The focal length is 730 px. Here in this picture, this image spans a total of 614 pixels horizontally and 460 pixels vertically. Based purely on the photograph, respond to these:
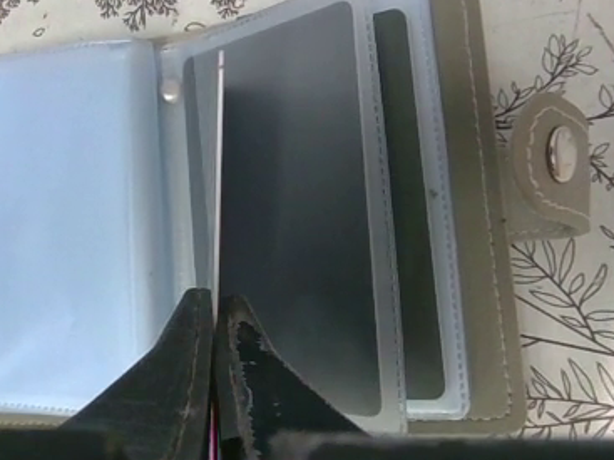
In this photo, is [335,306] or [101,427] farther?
[335,306]

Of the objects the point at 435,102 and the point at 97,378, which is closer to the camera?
the point at 435,102

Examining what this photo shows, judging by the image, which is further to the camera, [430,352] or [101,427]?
[430,352]

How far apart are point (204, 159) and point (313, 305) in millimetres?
45

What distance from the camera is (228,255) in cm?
17.2

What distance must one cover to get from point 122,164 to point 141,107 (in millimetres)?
15

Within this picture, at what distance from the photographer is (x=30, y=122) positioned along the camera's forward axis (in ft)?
0.60

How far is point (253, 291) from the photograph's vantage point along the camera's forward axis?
0.557ft

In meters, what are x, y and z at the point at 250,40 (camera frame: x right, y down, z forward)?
(-0.014, -0.046, 0.174)

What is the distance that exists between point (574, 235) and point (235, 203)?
0.07m

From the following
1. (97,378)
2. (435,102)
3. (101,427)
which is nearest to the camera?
(101,427)

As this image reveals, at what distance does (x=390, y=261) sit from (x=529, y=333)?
0.04 metres

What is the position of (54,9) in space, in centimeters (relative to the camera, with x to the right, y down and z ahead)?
(-7.3, -6.4, 20.1)

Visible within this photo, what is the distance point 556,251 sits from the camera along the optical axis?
164mm

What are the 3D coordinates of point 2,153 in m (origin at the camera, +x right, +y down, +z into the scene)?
(-0.082, -0.021, 0.186)

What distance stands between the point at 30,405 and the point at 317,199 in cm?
9.4

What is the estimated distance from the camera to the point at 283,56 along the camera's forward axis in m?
0.17

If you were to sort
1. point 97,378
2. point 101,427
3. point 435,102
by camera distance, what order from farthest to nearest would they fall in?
point 97,378 → point 435,102 → point 101,427

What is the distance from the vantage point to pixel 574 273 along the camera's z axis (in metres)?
0.16

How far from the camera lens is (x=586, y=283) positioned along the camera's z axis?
0.533ft

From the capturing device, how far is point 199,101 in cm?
17.8

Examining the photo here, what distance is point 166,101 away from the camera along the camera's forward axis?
7.11 inches

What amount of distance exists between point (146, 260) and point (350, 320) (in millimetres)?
52
